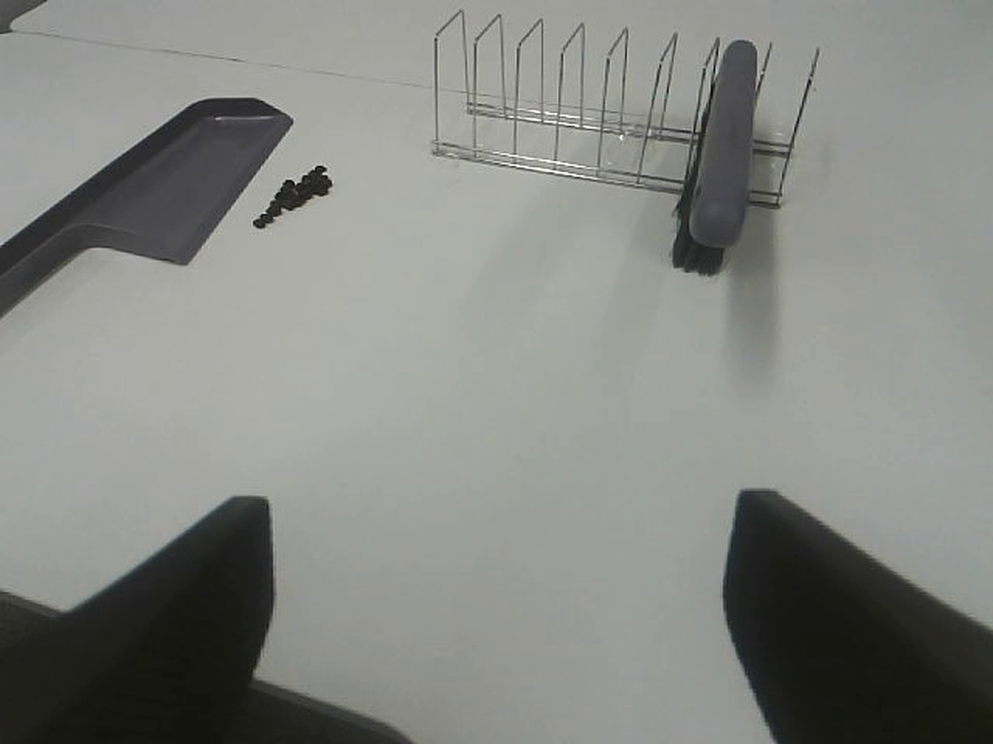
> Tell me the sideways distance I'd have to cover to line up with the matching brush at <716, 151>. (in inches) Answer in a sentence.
Centering the tool tip on the matching brush at <716, 151> calls for a sideways translation of 5.2 in right.
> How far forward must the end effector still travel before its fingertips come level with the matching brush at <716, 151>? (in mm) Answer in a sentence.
The matching brush at <716, 151> lies ahead of the gripper tips, along the gripper axis, by 347 mm.
